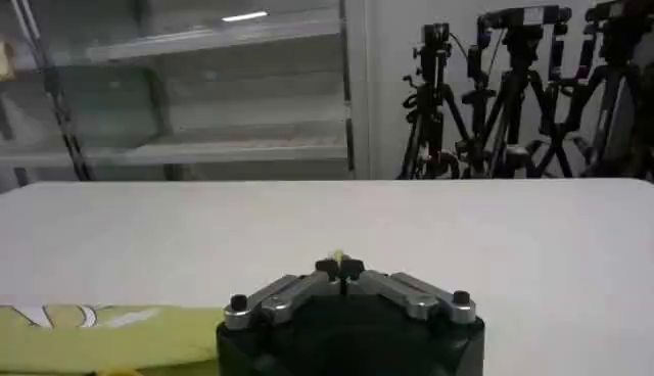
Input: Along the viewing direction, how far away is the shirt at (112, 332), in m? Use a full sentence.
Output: The z-distance from the camera to the shirt at (112, 332) is 0.297 m.
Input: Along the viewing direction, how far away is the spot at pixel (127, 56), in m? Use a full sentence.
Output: The z-distance from the camera to the spot at pixel (127, 56) is 1.113 m.
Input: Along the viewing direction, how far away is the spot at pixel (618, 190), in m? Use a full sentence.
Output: The z-distance from the camera to the spot at pixel (618, 190) is 0.473 m.
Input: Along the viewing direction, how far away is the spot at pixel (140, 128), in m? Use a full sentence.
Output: The z-distance from the camera to the spot at pixel (140, 128) is 1.405 m.
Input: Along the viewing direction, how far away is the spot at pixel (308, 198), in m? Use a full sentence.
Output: The z-distance from the camera to the spot at pixel (308, 198) is 0.546 m.
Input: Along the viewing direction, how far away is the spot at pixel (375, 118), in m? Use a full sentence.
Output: The z-distance from the camera to the spot at pixel (375, 118) is 1.497 m.
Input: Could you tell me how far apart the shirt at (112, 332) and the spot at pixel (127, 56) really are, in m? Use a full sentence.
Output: The actual distance between the shirt at (112, 332) and the spot at pixel (127, 56) is close to 1.112 m.
